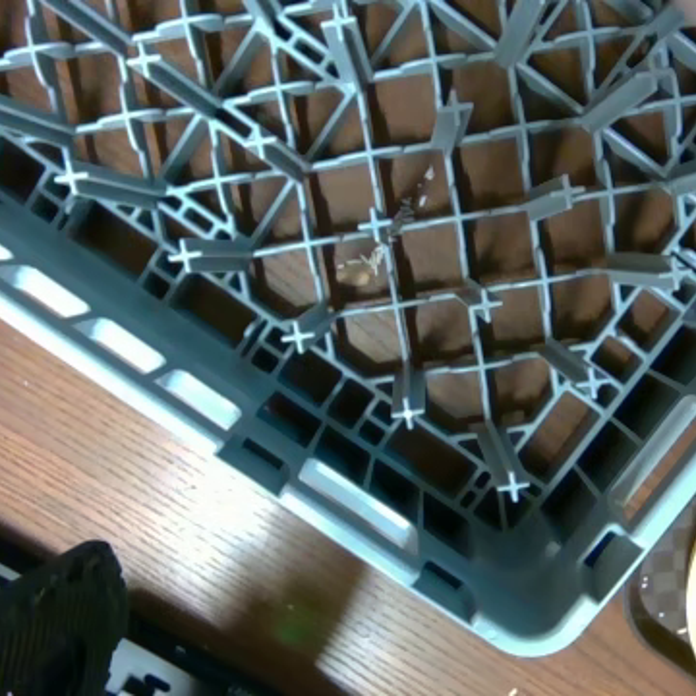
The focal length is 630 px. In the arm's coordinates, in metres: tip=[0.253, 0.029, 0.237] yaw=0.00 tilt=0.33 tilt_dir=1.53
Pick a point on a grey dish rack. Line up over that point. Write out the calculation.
Grey dish rack: pixel (511, 534)
Going straight down, the gripper lands at: (402, 354)
Offset right in the image ≈ 0.059 m
Offset up in the image ≈ -0.094 m
Image right, in the arm's axes = (cos(yaw), sin(yaw)) = (cos(0.00), sin(0.00)) = (1.000, 0.000)
Image up, in the arm's axes = (-sin(yaw), cos(yaw)) = (0.000, 1.000)
Move = offset right · image right + offset up · image up = 0.059 · (1.000, 0.000) + (-0.094) · (0.000, 1.000) = (0.059, -0.094) m
Goal = tip + move = (0.253, 0.029) + (0.059, -0.094) = (0.312, -0.065) m
Length of the move = √(0.059² + (-0.094)²) = 0.111 m
Lined up before moving (within 0.02 m)? 0.111 ≥ 0.02, so no
